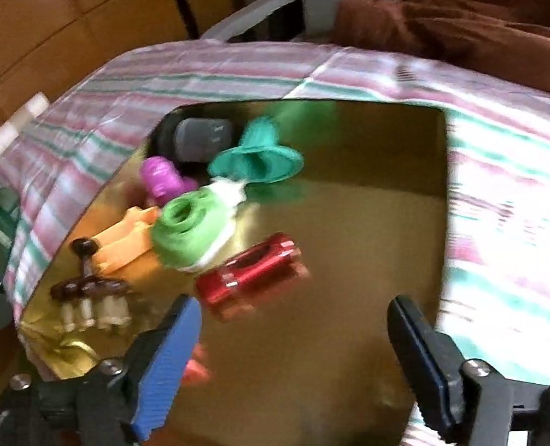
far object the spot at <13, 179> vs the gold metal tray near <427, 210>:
the spot at <13, 179>
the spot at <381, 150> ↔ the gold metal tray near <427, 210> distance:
73 mm
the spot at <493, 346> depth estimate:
165 mm
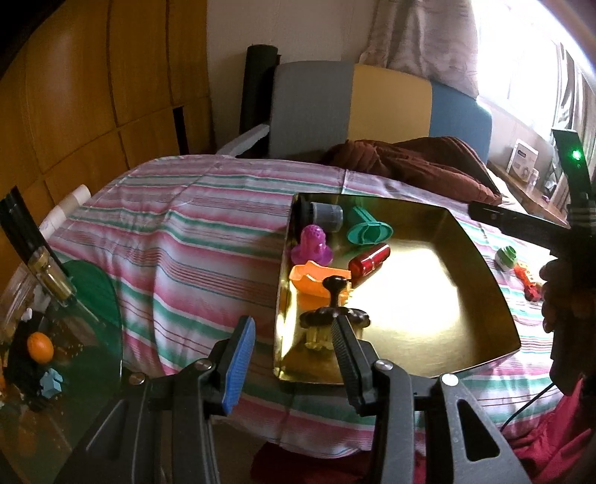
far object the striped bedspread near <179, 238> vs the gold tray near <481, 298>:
the striped bedspread
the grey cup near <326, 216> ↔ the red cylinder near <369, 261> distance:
90 mm
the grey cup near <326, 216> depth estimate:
322 mm
